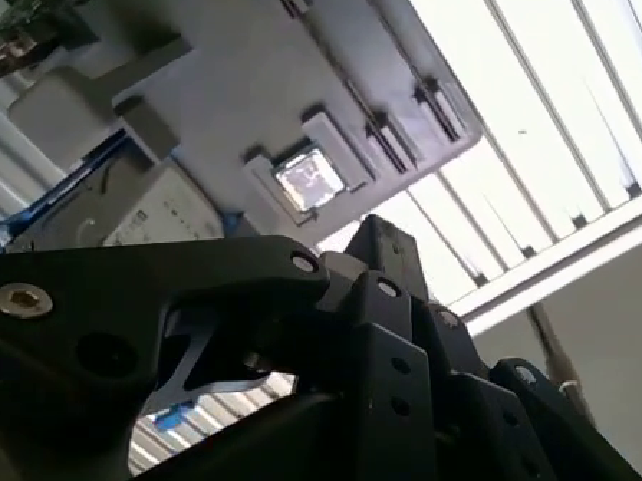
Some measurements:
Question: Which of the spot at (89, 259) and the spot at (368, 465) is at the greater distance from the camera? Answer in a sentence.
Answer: I'd go with the spot at (89, 259).

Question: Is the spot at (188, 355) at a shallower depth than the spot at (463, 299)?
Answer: yes

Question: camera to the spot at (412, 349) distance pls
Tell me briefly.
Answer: Around 9.6 cm.

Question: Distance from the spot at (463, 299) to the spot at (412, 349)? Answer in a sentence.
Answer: I get 33.3 cm.

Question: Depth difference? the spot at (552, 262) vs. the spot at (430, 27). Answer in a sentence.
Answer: My estimate is 6.9 cm.

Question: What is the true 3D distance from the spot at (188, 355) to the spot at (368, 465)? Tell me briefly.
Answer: Approximately 4.2 cm.

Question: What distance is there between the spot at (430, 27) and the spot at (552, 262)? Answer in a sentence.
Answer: That's roughly 18.6 cm.

